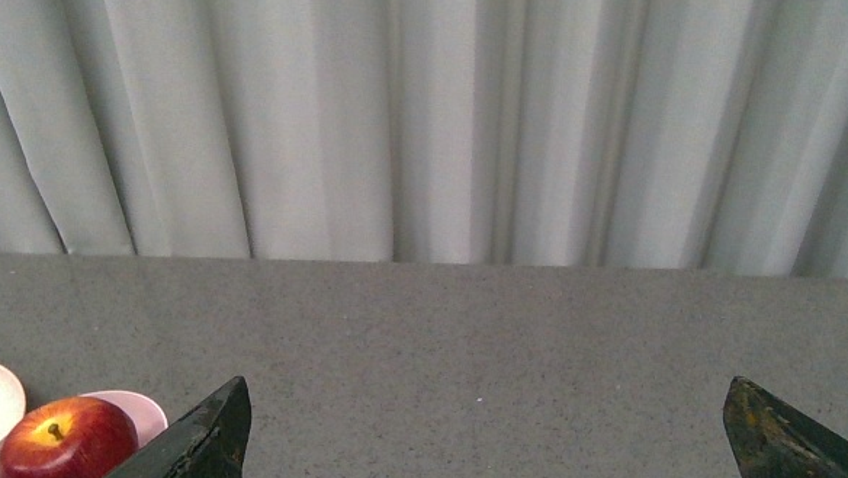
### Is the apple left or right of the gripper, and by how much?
Left 0.230 m

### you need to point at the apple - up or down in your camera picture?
Down

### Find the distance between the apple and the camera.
Approximately 0.350 m

